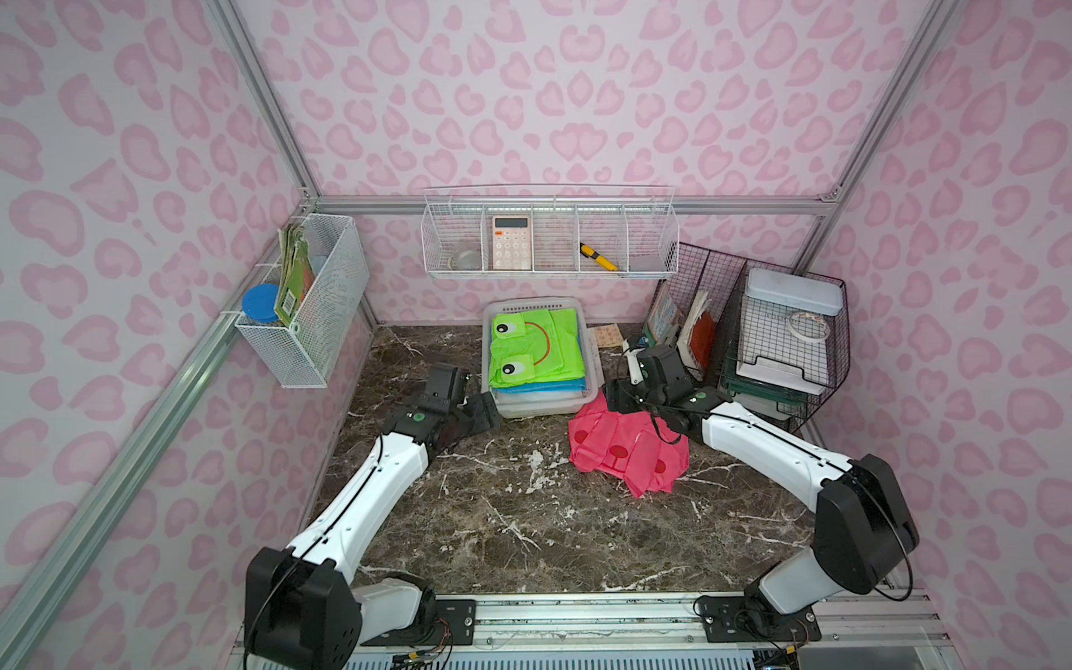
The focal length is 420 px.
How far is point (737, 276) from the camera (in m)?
1.069
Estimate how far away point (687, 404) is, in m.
0.634
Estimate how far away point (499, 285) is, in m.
1.180
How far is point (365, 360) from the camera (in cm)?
120.2
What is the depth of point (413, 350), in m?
1.175
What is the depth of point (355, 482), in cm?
49.0
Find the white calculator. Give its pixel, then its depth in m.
(511, 247), 0.959 m
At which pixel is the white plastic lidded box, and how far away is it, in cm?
(778, 344), 89.8 cm
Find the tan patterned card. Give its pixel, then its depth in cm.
(607, 336), 119.1 cm
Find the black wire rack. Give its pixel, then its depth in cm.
(776, 336), 91.4 cm
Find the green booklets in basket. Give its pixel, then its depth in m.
(298, 271), 0.743 m
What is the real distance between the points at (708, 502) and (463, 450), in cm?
55.6
